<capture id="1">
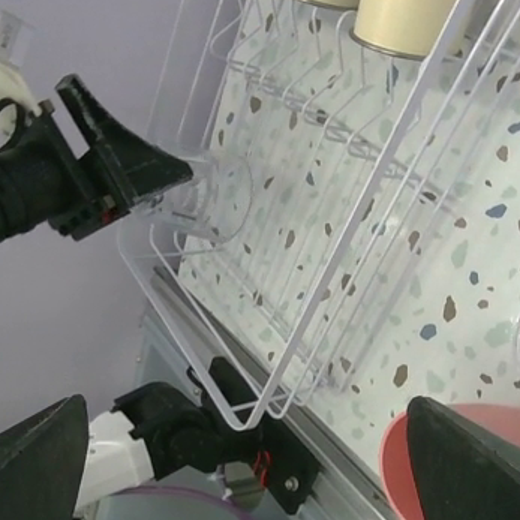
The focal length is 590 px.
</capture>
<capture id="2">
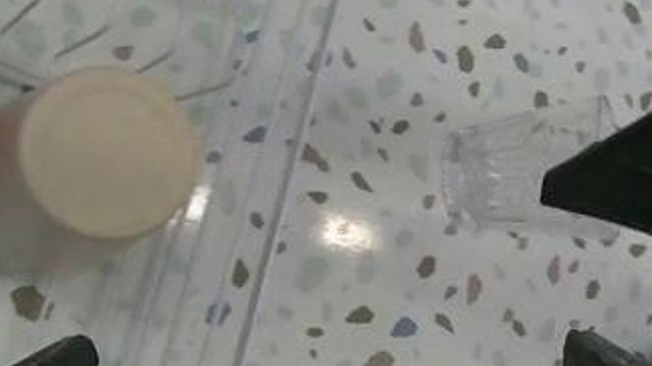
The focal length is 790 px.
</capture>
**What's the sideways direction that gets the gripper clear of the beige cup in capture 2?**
Right.

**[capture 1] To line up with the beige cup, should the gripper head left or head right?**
Right.

